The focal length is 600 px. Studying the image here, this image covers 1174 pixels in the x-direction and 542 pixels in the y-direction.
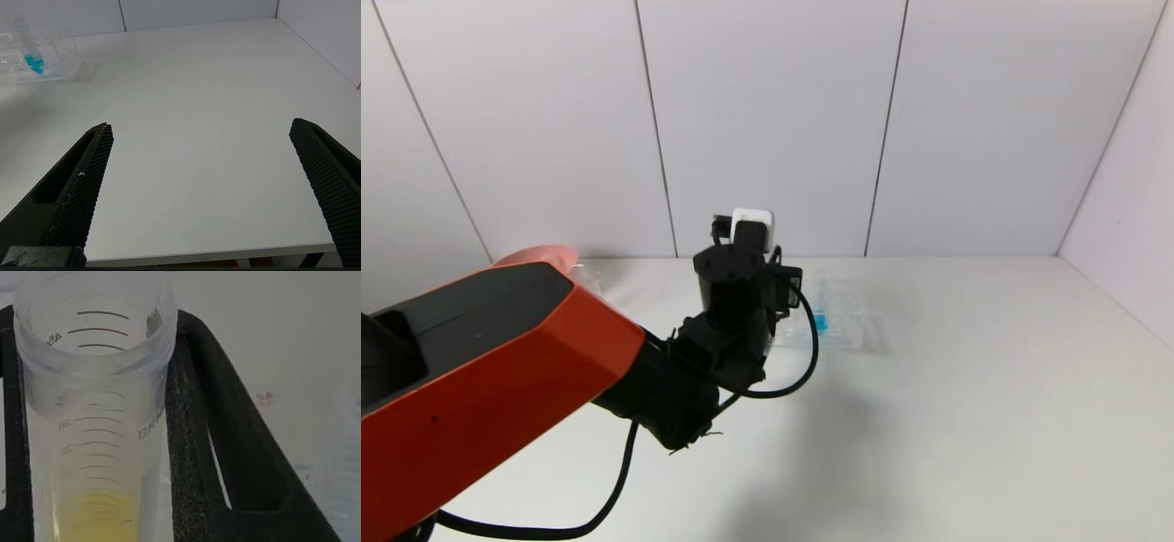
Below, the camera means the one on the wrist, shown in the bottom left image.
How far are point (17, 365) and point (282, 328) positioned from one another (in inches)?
11.59

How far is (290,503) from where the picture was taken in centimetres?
8.6

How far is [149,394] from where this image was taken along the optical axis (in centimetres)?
11.7

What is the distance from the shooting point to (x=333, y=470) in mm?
314

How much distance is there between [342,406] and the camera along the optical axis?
1.136 feet

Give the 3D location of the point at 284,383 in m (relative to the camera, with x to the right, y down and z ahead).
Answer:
(0.055, -0.014, 0.354)

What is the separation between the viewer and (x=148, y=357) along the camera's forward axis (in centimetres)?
11.0

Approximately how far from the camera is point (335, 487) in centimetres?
30.7

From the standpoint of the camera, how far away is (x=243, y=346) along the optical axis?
370mm

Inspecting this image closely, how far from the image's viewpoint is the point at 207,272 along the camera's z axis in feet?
1.378

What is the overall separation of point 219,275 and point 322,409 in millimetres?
127

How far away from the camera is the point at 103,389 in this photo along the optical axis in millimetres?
111

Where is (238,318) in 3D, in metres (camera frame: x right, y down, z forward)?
(0.034, -0.056, 0.389)

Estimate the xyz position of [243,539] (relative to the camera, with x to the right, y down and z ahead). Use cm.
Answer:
(0.7, 1.6, 8.0)
